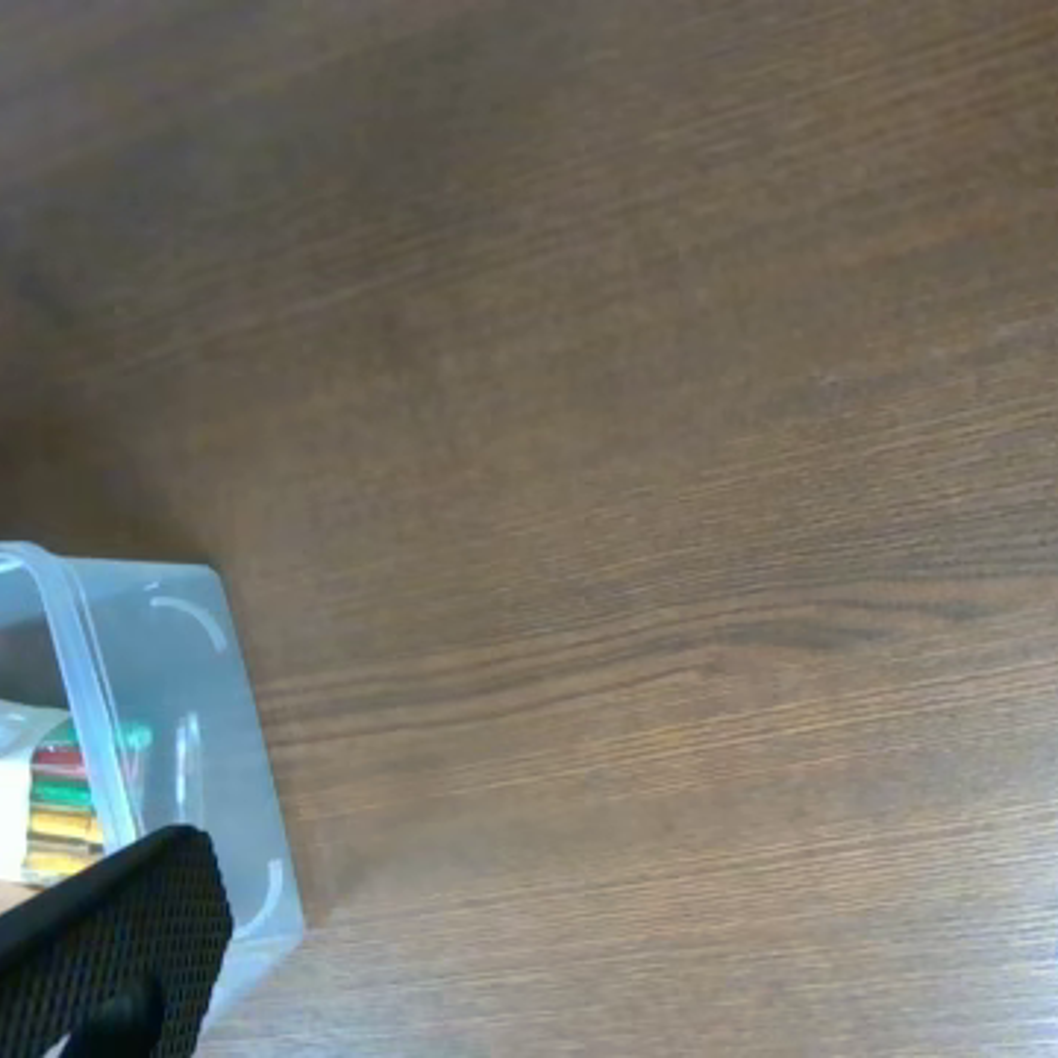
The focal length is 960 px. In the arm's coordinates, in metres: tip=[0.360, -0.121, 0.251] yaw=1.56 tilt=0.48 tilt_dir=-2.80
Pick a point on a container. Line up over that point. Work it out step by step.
Container: at (86, 636)
Where the gripper would land: (797, 633)
Offset right in the image ≈ -0.219 m
Offset up in the image ≈ 0.002 m
Image right, in the arm's axes = (cos(yaw), sin(yaw)) = (cos(1.56), sin(1.56)) = (0.011, 1.000)
Image up, in the arm's axes = (-sin(yaw), cos(yaw)) = (-1.000, 0.011)
Move = offset right × image right + offset up × image up = -0.219 × (0.011, 1.000) + 0.002 × (-1.000, 0.011) = (-0.004, -0.219) m
Target = tip + move = (0.360, -0.121) + (-0.004, -0.219) = (0.356, -0.340) m
Length of the move = √((-0.004)² + (-0.219)²) = 0.219 m
Lined up before the move (within 0.02 m)? 0.219 ≥ 0.02, so no
